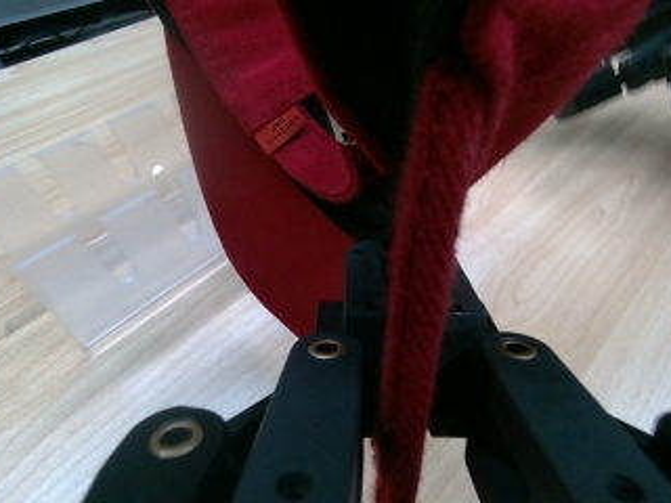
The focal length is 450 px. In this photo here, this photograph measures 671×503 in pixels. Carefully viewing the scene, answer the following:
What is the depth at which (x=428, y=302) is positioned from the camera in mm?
64

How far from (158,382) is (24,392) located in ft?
0.205

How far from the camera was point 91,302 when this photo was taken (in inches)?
8.50

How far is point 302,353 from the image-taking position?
2.86 inches

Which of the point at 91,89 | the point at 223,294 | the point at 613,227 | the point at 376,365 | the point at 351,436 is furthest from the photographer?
the point at 91,89

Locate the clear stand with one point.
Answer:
(105,252)

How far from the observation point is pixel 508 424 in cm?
6.0

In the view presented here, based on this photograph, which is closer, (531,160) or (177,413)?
(177,413)

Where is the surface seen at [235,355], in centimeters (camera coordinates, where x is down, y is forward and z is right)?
(5.2, 23.0, -5.0)

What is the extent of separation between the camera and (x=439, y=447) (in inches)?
7.86

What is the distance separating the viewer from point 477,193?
0.995 ft

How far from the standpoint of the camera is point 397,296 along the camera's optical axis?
6.5 centimetres

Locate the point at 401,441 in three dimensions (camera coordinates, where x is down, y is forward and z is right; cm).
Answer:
(3.0, 7.1, 1.1)

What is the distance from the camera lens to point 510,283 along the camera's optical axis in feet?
0.837

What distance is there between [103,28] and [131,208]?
2.052 metres

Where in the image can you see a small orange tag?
(282, 128)

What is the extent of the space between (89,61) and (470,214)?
37.5 centimetres

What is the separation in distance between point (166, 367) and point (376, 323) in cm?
17.8

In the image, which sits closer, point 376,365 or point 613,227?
point 376,365
